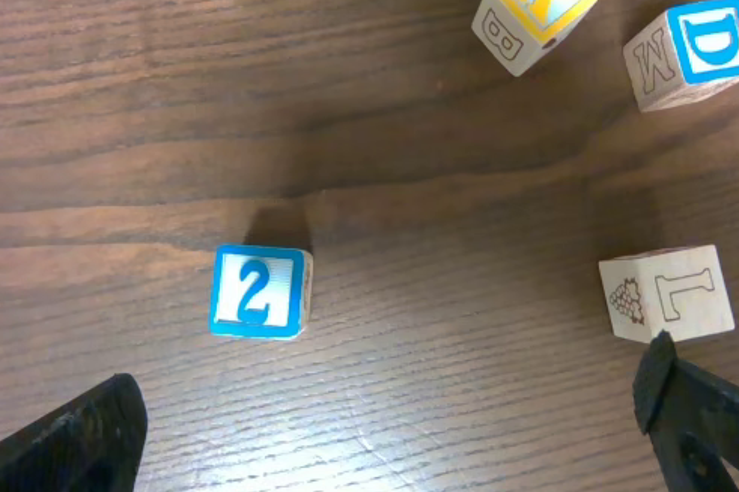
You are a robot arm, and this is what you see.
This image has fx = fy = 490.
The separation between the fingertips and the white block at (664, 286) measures 12.5 centimeters.
